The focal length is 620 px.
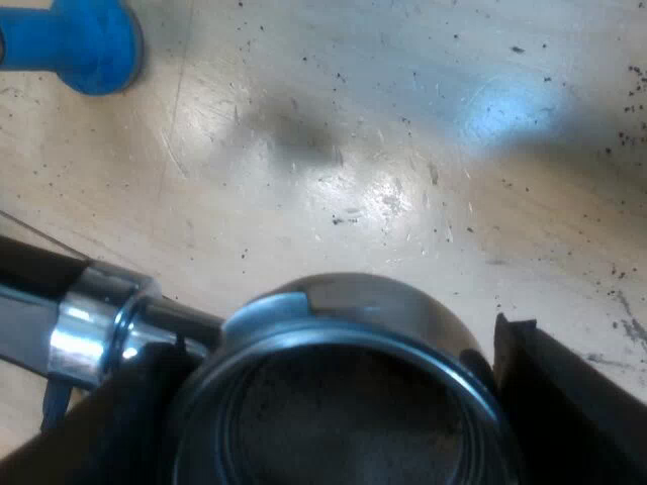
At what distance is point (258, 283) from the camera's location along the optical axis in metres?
0.312

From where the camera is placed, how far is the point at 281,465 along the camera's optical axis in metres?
0.128

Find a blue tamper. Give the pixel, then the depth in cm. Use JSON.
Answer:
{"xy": [86, 40], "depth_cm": 28.2}

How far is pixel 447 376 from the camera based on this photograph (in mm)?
99

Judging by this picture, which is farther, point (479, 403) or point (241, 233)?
point (241, 233)

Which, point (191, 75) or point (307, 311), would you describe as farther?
point (191, 75)

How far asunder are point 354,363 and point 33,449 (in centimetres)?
6.4

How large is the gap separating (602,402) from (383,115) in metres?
0.201

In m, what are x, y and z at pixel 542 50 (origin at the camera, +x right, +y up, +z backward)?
(0.080, 0.078, -0.238)

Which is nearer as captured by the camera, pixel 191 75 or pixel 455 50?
pixel 455 50

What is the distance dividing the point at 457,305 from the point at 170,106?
0.169 meters

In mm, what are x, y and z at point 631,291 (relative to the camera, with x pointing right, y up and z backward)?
(119, -15, -247)

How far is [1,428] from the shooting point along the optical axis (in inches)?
16.42

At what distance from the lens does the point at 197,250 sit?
32.1 cm

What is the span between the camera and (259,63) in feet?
0.929

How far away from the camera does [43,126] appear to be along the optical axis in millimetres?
339

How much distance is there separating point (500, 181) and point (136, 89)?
184mm

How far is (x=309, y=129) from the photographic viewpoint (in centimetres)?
28.2

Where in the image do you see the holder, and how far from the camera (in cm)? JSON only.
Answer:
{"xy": [349, 313], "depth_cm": 10.3}
